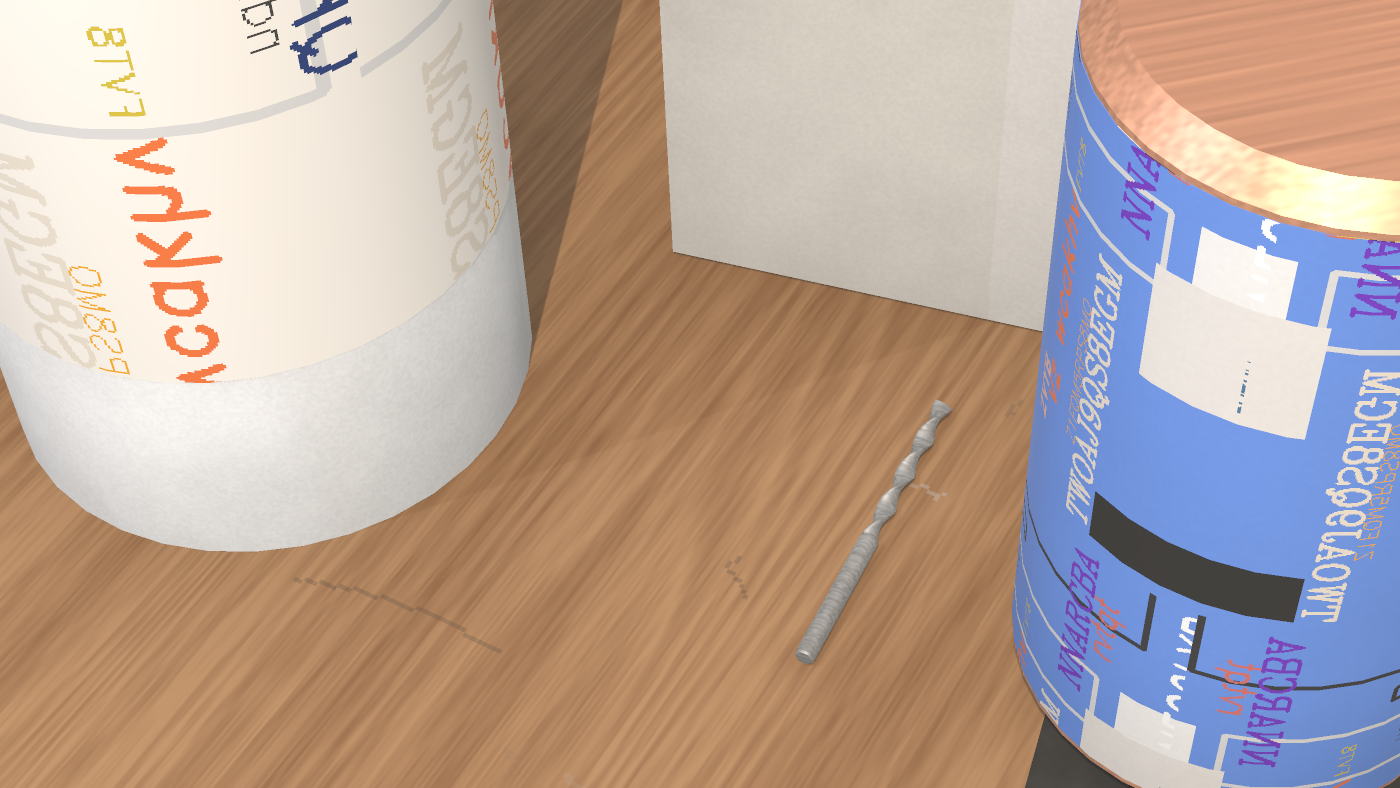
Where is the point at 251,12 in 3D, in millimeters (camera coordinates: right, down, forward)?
(-57, -49, 303)

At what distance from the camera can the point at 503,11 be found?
469mm

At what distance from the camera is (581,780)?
34.8 centimetres

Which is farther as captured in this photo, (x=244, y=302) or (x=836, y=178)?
(x=836, y=178)

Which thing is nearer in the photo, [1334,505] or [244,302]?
[1334,505]

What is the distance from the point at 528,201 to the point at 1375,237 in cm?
20.9

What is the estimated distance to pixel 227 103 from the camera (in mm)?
312

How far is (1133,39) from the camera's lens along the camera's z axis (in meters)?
0.267

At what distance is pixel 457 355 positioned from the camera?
1.219 feet

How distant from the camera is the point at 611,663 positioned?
36.2 centimetres

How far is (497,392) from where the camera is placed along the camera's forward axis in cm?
38.9

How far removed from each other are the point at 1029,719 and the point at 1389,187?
12.7 cm

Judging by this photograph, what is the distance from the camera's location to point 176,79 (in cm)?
30.7

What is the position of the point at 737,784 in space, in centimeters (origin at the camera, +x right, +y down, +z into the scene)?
(0.5, 5.7, 34.7)

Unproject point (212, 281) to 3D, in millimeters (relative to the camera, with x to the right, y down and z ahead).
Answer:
(-69, -16, 334)

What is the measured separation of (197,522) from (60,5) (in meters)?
0.103

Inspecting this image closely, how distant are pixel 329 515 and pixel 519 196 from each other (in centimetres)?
8.3

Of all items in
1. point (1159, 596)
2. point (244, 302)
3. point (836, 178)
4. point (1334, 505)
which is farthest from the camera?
point (836, 178)

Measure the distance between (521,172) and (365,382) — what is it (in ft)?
0.292

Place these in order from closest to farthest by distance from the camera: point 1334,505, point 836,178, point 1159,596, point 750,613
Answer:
point 1334,505
point 1159,596
point 750,613
point 836,178

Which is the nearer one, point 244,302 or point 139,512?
point 244,302

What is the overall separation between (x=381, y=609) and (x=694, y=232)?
0.091 metres

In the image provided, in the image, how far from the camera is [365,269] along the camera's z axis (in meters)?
0.344
